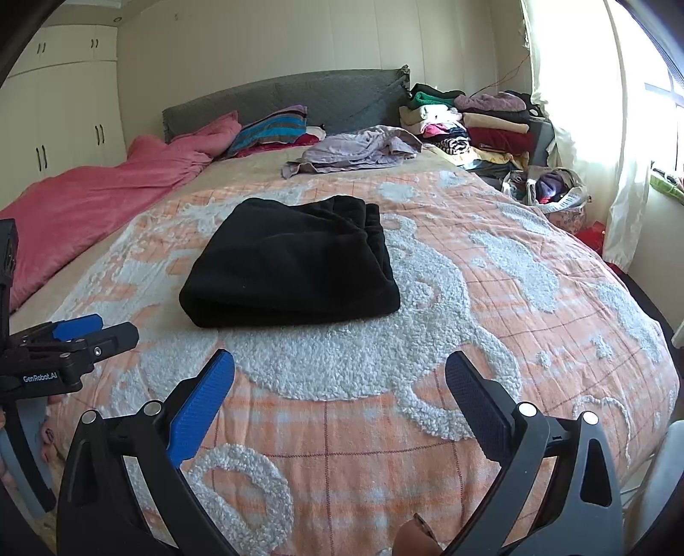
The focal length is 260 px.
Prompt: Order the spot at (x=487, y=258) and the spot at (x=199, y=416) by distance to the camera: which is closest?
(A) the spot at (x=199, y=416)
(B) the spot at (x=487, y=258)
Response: (A) the spot at (x=199, y=416)

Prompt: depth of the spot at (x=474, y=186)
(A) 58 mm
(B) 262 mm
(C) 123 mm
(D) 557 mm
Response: (D) 557 mm

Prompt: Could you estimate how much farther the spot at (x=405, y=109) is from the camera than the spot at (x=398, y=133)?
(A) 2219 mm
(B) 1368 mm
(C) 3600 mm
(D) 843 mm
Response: (D) 843 mm

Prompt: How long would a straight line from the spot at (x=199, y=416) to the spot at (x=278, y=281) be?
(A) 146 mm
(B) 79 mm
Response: (A) 146 mm

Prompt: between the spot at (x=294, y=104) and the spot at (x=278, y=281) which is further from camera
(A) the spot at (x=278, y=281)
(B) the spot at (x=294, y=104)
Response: (B) the spot at (x=294, y=104)

